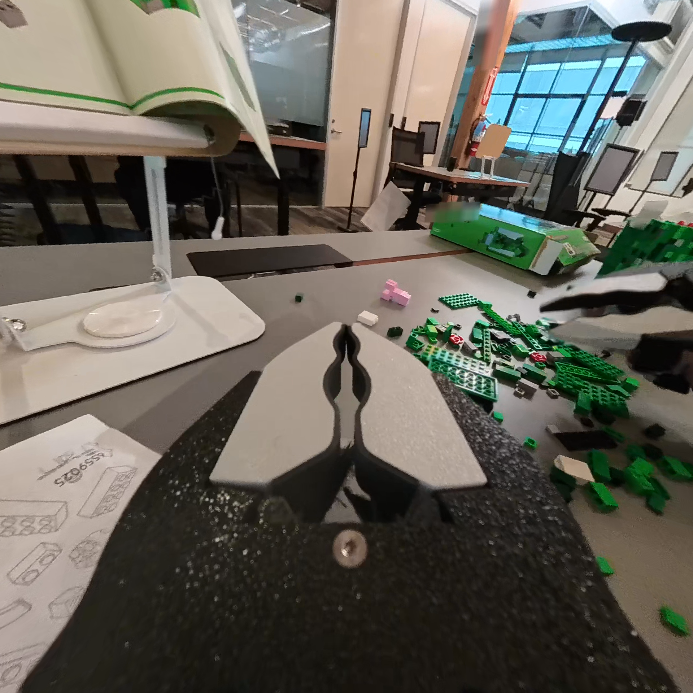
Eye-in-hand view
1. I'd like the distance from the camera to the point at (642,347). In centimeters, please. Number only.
22.1
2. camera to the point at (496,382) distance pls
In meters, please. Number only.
0.272
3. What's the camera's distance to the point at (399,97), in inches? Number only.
154.1
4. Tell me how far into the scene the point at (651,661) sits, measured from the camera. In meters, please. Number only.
0.042
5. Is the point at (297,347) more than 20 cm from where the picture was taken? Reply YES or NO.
NO
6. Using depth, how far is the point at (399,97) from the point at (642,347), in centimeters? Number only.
500.8
